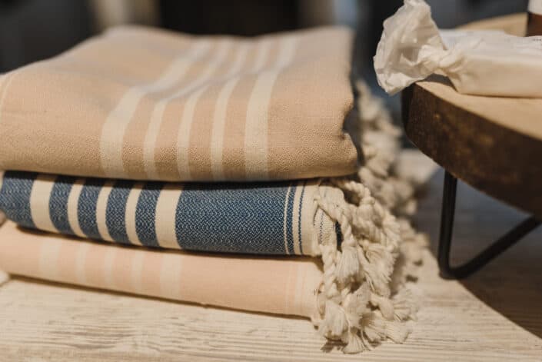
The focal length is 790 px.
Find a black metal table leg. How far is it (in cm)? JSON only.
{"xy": [483, 254], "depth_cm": 57.6}
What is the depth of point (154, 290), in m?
0.558
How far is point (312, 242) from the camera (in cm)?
51.8
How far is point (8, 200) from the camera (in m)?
0.563
